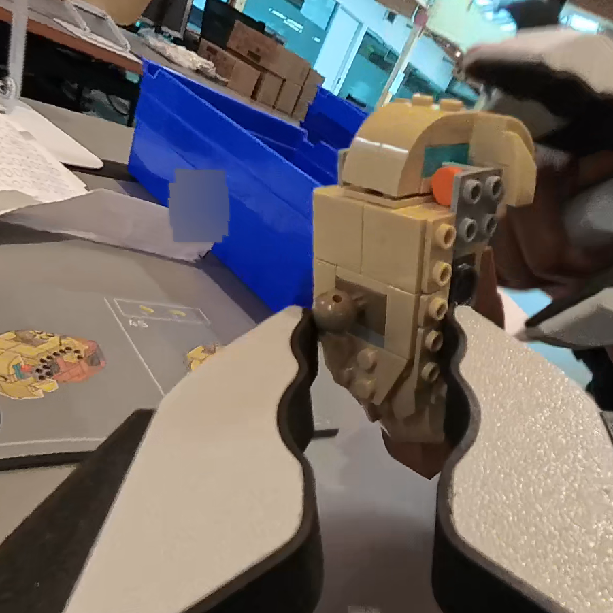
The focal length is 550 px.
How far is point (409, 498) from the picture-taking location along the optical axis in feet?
0.934

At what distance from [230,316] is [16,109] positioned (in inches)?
13.72

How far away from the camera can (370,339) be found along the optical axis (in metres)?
0.124

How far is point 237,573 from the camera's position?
0.214 feet

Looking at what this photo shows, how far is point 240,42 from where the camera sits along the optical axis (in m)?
2.827

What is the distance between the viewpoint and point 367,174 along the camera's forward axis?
0.118m

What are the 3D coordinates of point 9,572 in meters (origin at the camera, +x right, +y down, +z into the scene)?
(-0.035, 0.033, 0.069)

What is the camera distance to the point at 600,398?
0.328 meters

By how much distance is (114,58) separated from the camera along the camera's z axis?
6.112 ft

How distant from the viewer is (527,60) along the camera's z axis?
0.517ft

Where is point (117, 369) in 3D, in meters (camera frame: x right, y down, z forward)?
(-0.088, 0.033, 0.278)

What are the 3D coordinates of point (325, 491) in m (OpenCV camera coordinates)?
(0.011, 0.092, 0.262)

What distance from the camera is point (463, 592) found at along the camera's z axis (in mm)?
66
